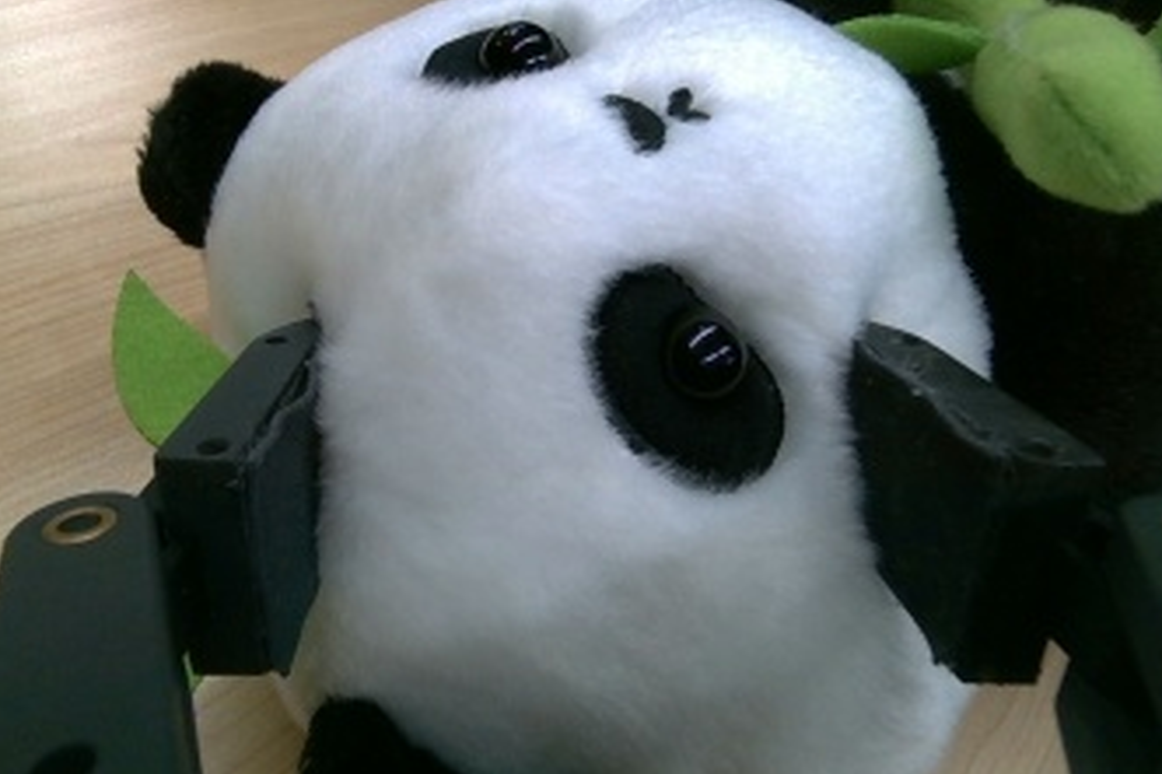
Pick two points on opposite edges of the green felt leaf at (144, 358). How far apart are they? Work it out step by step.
Real size ≈ 1.9 cm
Edges: (116, 391), (181, 317)
Size in the image = √((181 - 116)² + (391 - 317)²) = 98 px
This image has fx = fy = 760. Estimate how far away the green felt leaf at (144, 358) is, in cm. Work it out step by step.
Distance from the camera = focal length × real size / size in the image = 760 × 1.9 / 98 = 14.7 cm
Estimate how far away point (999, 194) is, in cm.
9.0
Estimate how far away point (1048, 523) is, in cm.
6.3
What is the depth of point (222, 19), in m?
0.22
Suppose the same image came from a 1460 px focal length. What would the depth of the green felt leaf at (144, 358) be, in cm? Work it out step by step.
Distance from the camera = focal length × real size / size in the image = 1460 × 1.9 / 98 = 28.3 cm
